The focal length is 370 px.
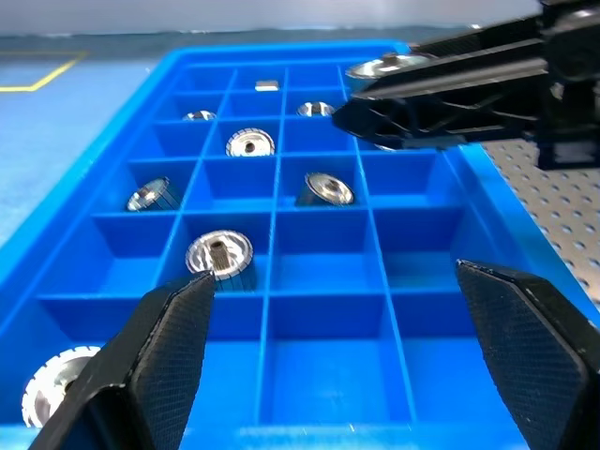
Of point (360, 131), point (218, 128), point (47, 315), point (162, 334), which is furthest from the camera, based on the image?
point (218, 128)

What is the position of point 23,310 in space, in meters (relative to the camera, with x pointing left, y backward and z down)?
(0.115, -0.151, 0.034)

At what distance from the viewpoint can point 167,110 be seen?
32.2 cm

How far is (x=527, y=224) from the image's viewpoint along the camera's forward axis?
0.546ft

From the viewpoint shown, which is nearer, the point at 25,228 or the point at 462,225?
the point at 25,228

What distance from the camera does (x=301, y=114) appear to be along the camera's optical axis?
325mm

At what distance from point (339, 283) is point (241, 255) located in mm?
57

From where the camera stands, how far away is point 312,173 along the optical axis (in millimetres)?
250

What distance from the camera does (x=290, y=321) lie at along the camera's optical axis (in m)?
0.175

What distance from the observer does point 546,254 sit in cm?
15.2

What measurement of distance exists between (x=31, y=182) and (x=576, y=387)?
0.397 m

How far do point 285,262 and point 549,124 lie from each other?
151mm

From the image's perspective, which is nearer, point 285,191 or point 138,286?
point 138,286

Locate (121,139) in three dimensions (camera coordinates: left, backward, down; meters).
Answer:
(0.120, -0.246, -0.060)

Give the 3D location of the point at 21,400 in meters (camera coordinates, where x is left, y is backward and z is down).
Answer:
(0.111, -0.145, 0.068)

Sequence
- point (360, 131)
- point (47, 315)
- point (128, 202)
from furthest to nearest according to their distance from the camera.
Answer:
point (128, 202) → point (47, 315) → point (360, 131)

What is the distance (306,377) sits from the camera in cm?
16.8

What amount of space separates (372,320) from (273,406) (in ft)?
0.192

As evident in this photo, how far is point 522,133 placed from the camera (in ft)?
0.361

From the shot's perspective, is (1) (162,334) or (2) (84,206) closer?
(1) (162,334)

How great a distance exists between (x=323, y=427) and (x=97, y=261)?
0.531 ft

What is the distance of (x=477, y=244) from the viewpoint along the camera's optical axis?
191 mm

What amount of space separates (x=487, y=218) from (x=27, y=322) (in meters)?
0.214
